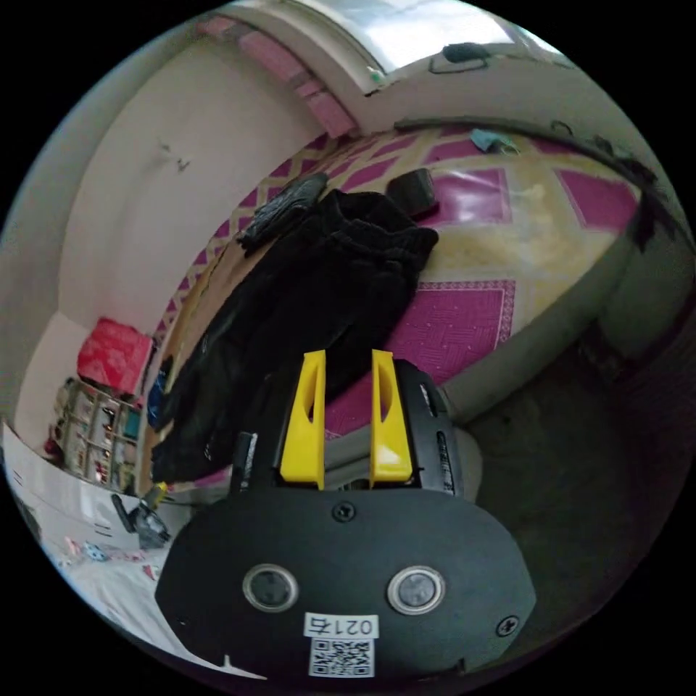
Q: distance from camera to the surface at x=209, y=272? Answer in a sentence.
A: From the viewpoint of this photo, the surface at x=209, y=272 is 1422 millimetres away.
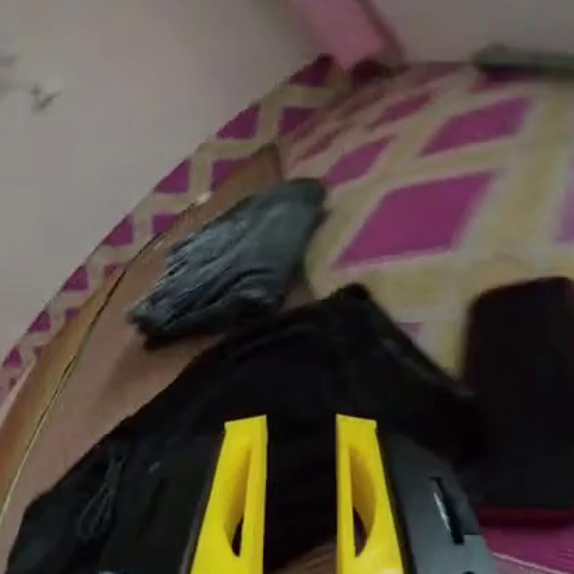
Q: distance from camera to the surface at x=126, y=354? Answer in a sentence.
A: From the viewpoint of this photo, the surface at x=126, y=354 is 865 millimetres away.
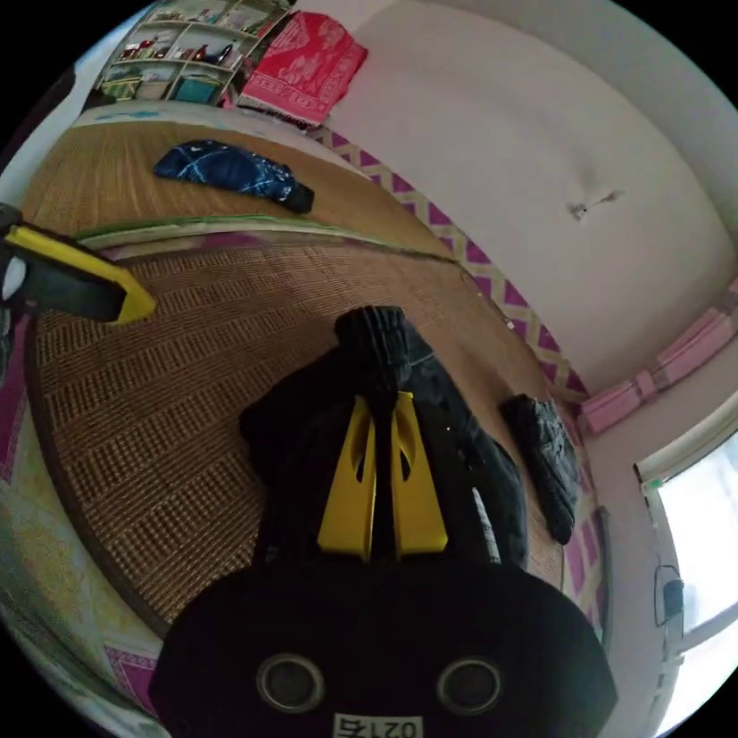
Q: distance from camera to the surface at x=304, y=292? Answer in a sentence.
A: From the viewpoint of this photo, the surface at x=304, y=292 is 400 millimetres away.
